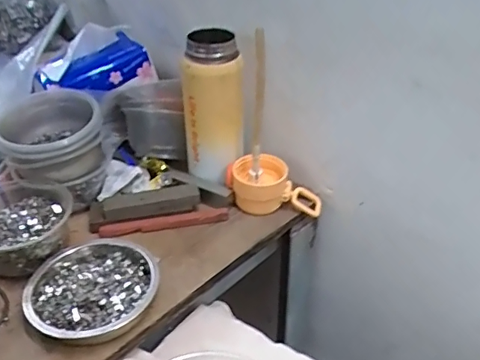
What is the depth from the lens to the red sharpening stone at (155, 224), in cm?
58.0
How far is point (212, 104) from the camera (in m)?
0.55
